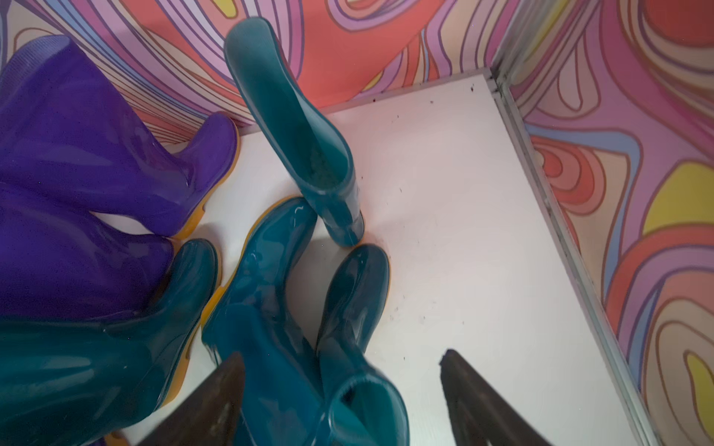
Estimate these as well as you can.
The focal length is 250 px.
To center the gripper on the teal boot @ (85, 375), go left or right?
left
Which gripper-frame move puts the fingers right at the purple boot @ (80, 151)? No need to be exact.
29 centimetres to the left, 3 centimetres up and 21 centimetres forward, gripper frame.
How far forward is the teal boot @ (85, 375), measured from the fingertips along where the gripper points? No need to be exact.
The teal boot @ (85, 375) is 10 centimetres ahead.
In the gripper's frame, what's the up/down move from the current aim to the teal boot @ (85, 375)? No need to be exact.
16 centimetres down relative to the gripper axis.
